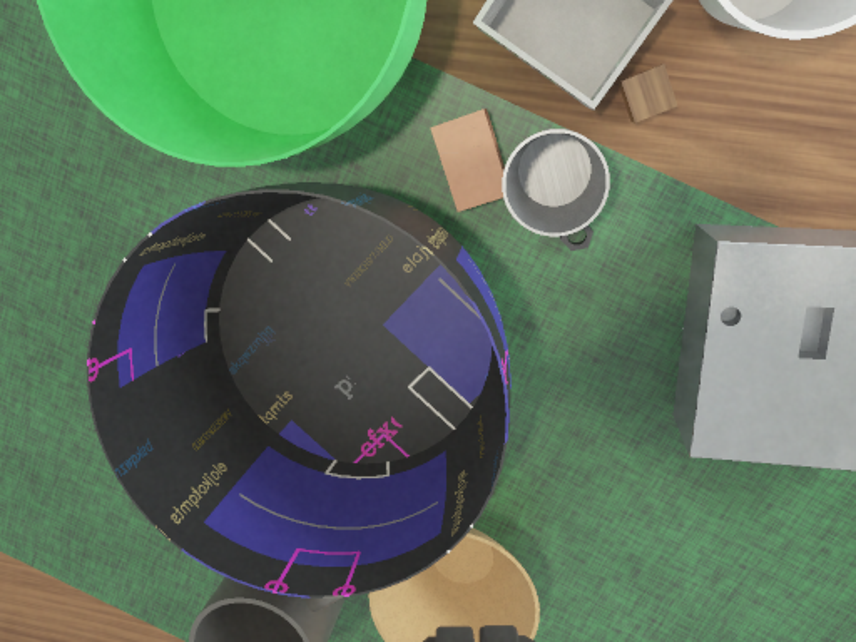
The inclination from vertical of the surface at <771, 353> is 90°.
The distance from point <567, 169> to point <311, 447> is 23.4 centimetres.
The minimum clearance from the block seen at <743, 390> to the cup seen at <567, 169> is 5.9 centimetres.
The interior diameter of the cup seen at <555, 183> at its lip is 4.5 centimetres.
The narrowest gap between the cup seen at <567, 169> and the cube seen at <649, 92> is 2.5 centimetres.
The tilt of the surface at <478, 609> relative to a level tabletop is 60°.
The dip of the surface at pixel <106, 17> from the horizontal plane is 84°.
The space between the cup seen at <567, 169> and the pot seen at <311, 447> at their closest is 3.0 centimetres.
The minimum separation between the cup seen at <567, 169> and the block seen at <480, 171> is 0.4 centimetres.
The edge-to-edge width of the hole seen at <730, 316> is 1.0 centimetres.
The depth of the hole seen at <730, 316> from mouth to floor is 0.9 centimetres.
